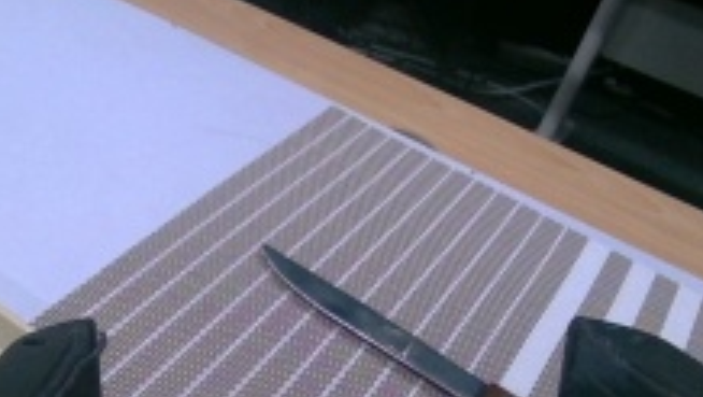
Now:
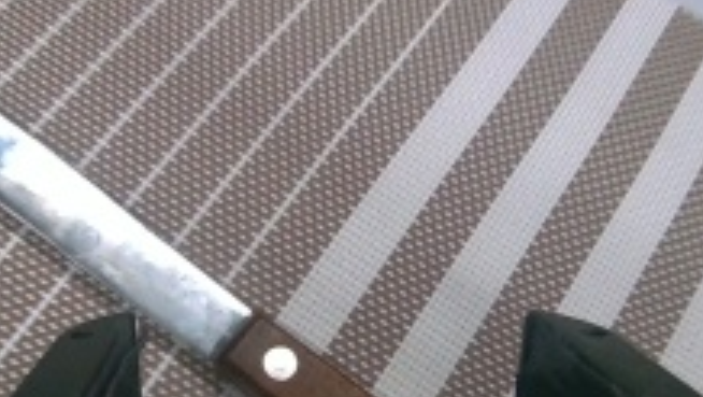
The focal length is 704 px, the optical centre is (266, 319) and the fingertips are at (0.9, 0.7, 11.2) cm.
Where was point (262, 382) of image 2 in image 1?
out of view
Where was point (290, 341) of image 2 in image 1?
[509, 394]
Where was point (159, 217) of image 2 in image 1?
[431, 342]
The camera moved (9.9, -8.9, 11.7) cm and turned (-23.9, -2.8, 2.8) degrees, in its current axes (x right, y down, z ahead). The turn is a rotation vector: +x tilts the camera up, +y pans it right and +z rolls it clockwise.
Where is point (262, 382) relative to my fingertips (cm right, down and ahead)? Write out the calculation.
Same point in image 1: out of view, so can't triangulate
Estimated depth ≈ 12.6 cm
Right of the camera = (x - centre x) · depth / focal length = (262 - 266) · 12.6 / 704 = -0.1 cm
Down from the camera = (y - centre y) · depth / focal length = (382 - 319) · 12.6 / 704 = 1.1 cm
Offset = (right, down, depth) - fingertips = (-0.1, 1.1, 12.6) - (0.9, 0.7, 11.2) = (-1.0, 0.4, 1.4) cm
Is that point where the fingertips would close? maybe
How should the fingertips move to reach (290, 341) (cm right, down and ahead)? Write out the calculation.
Same point in image 1: (509, 394)
Lens distortion: small
Corrected for the turn = (509, 394) rotated by (23.9, 2.8, -2.8) degrees = (558, 77)
Shift in x = 558 - 290 = 268 px
Pixels from centre = 558 - 266 = 292 px
Depth = (focal length · move right - pixels from centre · move ahead) / shift = (704 · 9.9 - 292 · 11.7) / 268 = (6969.6 - 3416.4) / 268 = 3553.2 / 268 = 13.3 cm
Right of the camera = (x - centre x) · depth / focal length = (290 - 266) · 13.3 / 704 = 0.5 cm
Down from the camera = (y - centre y) · depth / focal length = (341 - 319) · 13.3 / 704 = 0.4 cm
Offset = (right, down, depth) - fingertips = (0.5, 0.4, 13.3) - (0.9, 0.7, 11.2) = (-0.4, -0.3, 2.1) cm
Is that point where the fingertips would close? no
